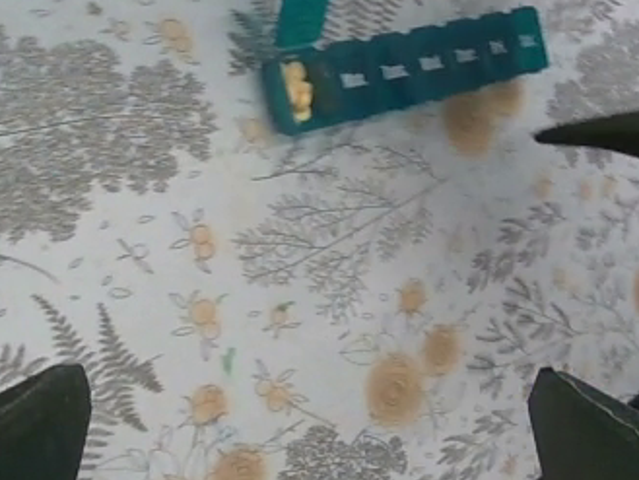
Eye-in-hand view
**Point (401, 259) — depth? Answer in cm. Round it.**
43 cm

**What's the distance from my viewpoint to point (298, 364)? Answer in cm. Round it.**
39 cm

**what is distance of point (152, 168) to the camera
Answer in cm. Round it.**
35 cm

